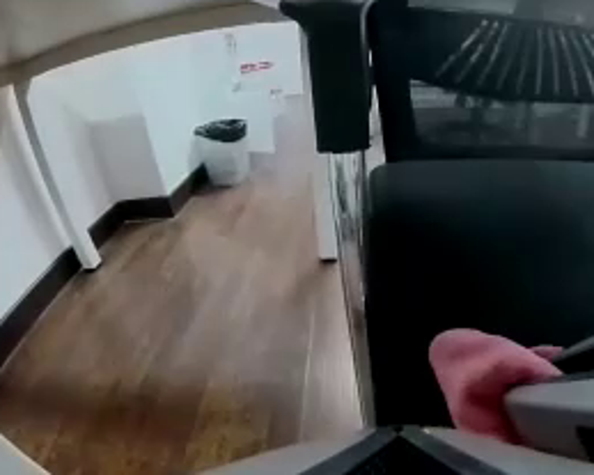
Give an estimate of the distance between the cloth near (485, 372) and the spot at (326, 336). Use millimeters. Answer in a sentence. From the cloth near (485, 372) to the spot at (326, 336) it is 719 mm.
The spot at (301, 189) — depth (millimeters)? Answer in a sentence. The estimated depth of the spot at (301, 189) from the camera is 1621 mm.
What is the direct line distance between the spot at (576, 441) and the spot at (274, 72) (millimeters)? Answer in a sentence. The distance of the spot at (576, 441) from the spot at (274, 72) is about 3186 mm.
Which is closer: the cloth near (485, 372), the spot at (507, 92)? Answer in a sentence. Of the cloth near (485, 372) and the spot at (507, 92), nearest the camera position is the cloth near (485, 372).
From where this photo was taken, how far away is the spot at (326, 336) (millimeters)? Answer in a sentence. The distance from the camera to the spot at (326, 336) is 836 mm.
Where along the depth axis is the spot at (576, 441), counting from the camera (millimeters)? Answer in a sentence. From the lens, the spot at (576, 441) is about 83 mm away.
